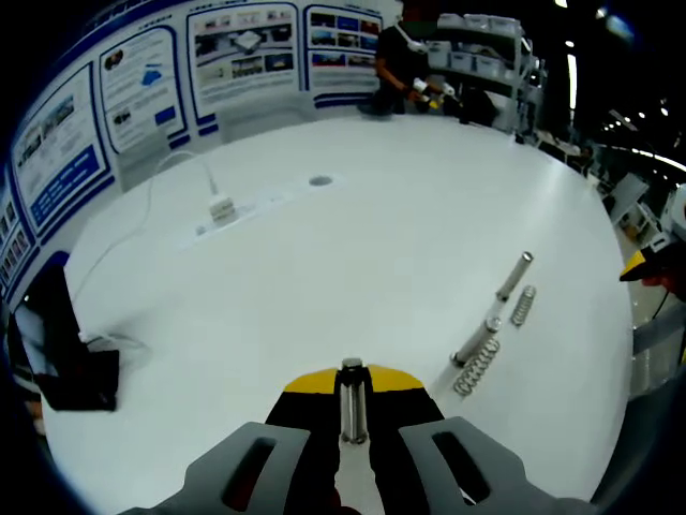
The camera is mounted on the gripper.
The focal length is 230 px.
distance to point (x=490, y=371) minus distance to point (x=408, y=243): -11.1 centimeters.
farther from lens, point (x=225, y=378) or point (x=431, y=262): Point (x=431, y=262).
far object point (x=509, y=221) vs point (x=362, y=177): Point (x=362, y=177).
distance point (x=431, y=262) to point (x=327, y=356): 14.3 centimeters.
